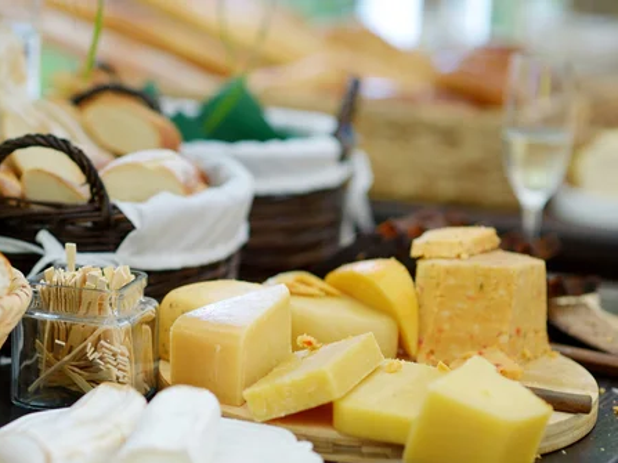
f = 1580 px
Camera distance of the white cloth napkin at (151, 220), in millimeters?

It's roughly 1196 mm from the lens.

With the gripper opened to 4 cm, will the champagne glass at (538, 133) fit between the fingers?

No

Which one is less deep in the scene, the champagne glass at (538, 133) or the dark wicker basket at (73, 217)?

The dark wicker basket is the nearer one.

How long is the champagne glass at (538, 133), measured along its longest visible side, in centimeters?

Best guess, 18.8 cm.

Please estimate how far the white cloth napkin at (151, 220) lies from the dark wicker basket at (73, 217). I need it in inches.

Approximately 2.3 in.

